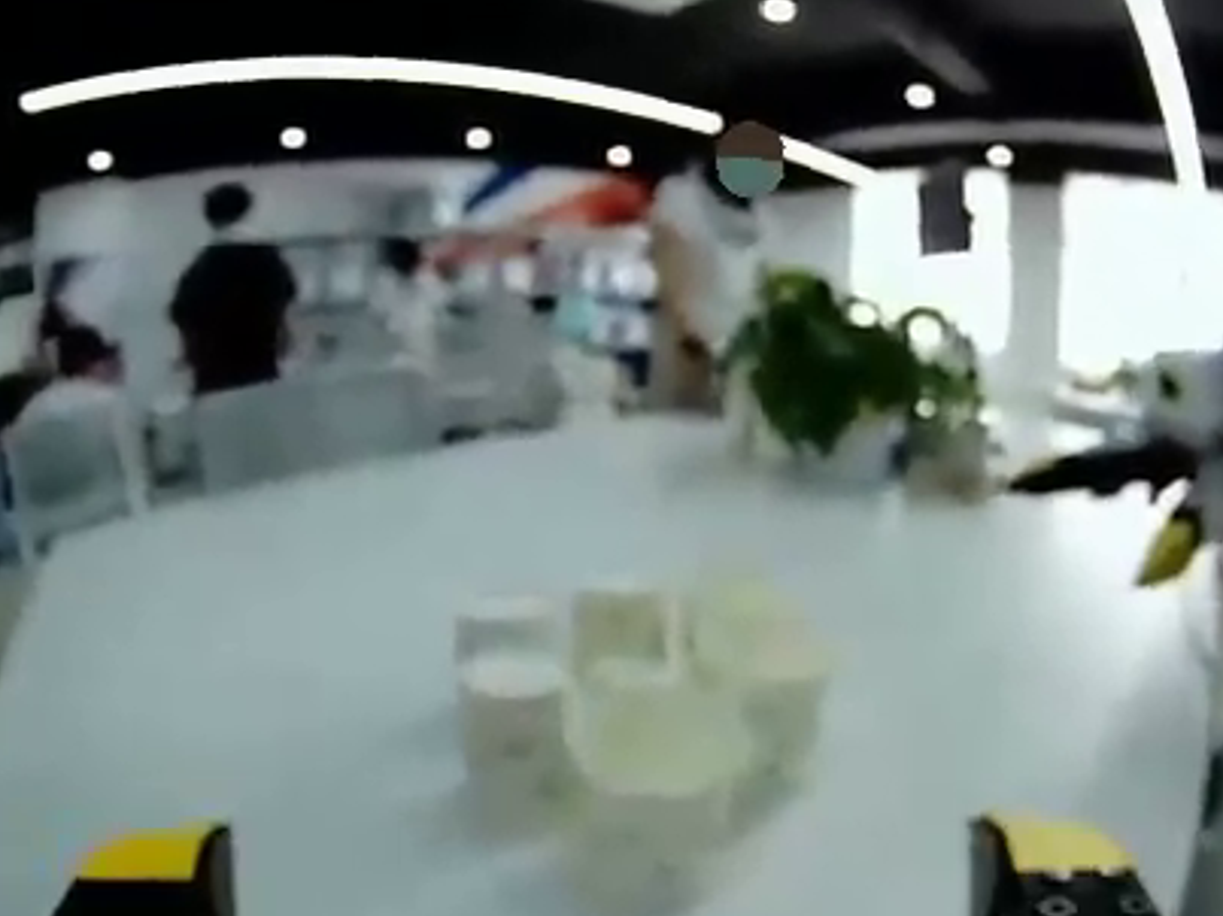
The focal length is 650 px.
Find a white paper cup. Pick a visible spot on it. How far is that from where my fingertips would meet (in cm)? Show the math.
Where the fingertips would meet: at (569, 802), depth ≈ 12.4 cm
White paper cup: at (502, 626), depth ≈ 35.4 cm
Forward = object depth − fingertip depth = 35.4 − 12.4 = 23.0 cm
Right of the fingertips ≈ -4.2 cm
Down from the fingertips ≈ -1.0 cm
Distance = √(forward² + right² + down²) = √(23.0² + (-4.2)² + (-1.0)²) = 23.4 cm
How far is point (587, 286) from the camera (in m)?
5.198
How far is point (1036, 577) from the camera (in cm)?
58.0
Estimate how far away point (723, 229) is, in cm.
151.5
